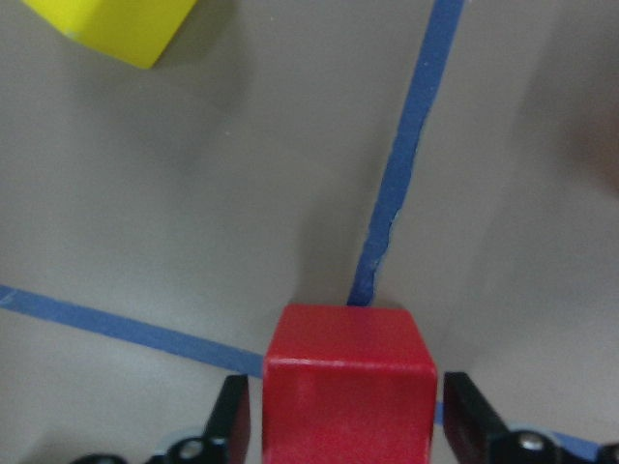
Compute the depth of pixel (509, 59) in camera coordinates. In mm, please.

It's 154 mm away.

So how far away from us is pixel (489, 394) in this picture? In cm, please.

The depth is 18 cm.

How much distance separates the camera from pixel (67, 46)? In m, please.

I'd estimate 0.16 m.

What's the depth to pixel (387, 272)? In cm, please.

About 17 cm from the camera.

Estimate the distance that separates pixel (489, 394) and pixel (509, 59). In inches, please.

Roughly 5 in.

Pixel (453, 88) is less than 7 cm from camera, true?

No.

